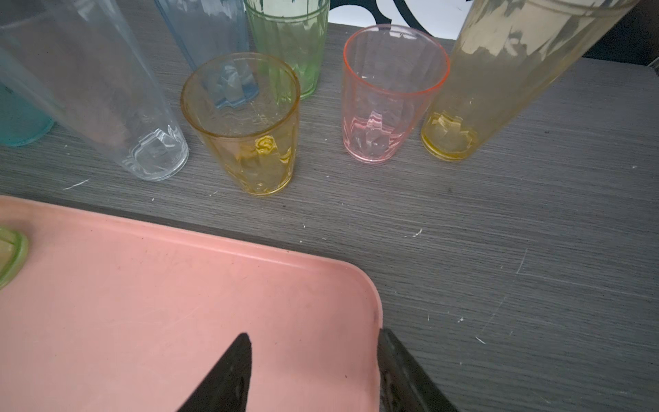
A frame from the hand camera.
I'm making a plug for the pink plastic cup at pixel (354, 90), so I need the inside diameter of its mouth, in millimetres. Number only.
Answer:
75
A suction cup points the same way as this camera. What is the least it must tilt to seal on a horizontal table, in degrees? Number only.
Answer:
27
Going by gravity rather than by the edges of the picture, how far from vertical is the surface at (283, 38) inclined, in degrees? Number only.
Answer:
3
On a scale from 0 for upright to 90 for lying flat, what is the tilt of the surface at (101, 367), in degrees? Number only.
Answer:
90
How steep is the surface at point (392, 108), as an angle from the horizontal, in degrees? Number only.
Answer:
80
